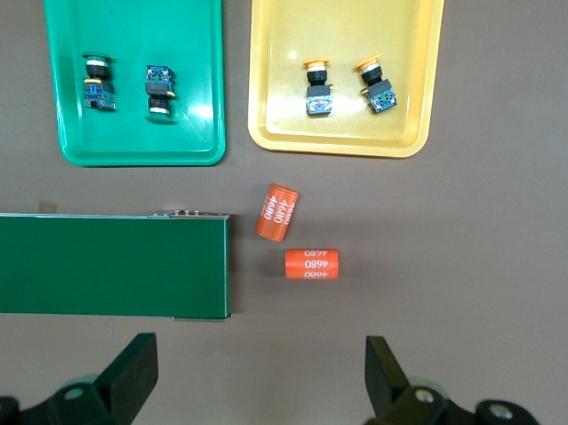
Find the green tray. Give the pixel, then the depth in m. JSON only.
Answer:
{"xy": [130, 150], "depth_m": 0.562}

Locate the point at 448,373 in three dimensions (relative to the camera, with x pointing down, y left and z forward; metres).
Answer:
(0.276, -0.283, 0.600)

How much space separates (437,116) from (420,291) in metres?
0.280

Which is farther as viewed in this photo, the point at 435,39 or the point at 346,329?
the point at 346,329

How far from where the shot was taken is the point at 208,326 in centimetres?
60.2

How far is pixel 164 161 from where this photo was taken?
1.788 feet

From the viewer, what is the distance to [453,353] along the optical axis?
0.594m

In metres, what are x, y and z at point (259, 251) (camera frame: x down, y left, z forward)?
(0.063, 0.039, 0.580)

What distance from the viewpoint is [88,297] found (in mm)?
524

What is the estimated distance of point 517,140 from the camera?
0.538 metres

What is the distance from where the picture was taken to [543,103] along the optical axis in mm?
528

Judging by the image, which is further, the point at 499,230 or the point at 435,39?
the point at 499,230

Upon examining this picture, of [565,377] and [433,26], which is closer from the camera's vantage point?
[433,26]

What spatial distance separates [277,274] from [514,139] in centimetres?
42.5

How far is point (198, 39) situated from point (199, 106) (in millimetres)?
97

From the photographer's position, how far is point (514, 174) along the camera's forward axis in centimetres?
54.6

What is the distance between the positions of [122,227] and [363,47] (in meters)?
0.439

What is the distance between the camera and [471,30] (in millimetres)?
516

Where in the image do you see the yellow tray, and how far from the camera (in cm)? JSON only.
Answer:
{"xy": [341, 141], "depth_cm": 53.9}
